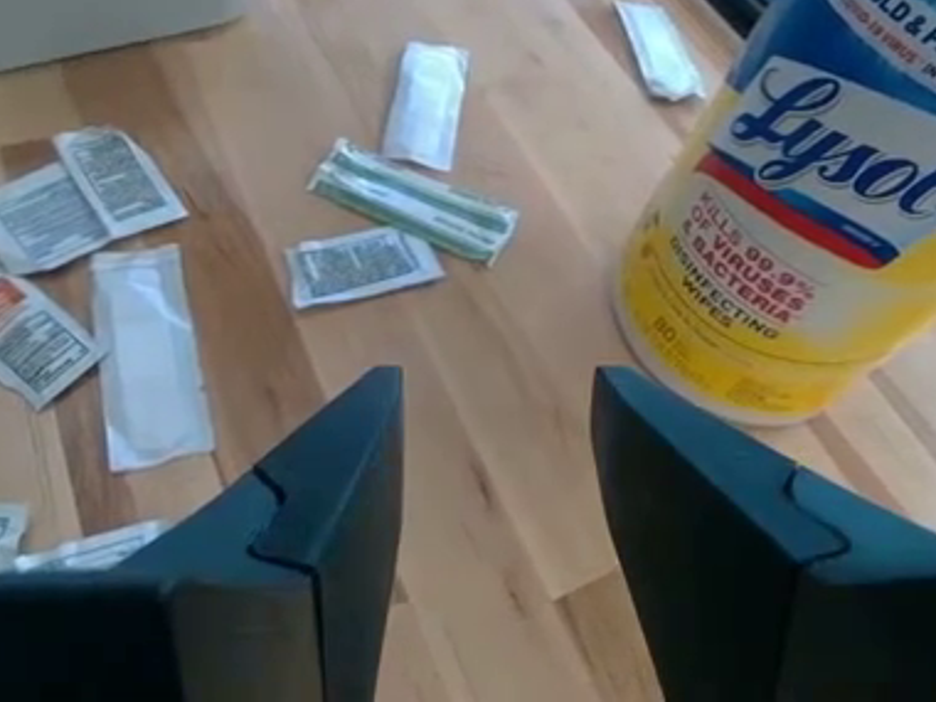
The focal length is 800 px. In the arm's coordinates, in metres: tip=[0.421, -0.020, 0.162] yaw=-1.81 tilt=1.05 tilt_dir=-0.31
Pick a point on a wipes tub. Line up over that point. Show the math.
Wipes tub: at (912, 121)
Going straight down, the gripper lands at: (396, 674)
Error right in the picture ~ 0.113 m
Error up in the picture ~ 0.099 m
Picture right, in the arm's axes = (cos(yaw), sin(yaw)) = (cos(-1.81), sin(-1.81)) = (-0.237, -0.972)
Picture up, in the arm's axes = (-sin(yaw), cos(yaw)) = (0.972, -0.237)
Move = error right * picture right + error up * picture up = 0.113 * (-0.237, -0.972) + 0.099 * (0.972, -0.237) = (0.069, -0.133) m
Target = tip + move = (0.421, -0.020) + (0.069, -0.133) = (0.490, -0.153) m
Distance to move = sqrt(0.069**2 + (-0.133)**2) = 0.150 m
Lined up before moving (within 0.02 m)? 0.150 >= 0.02, so no
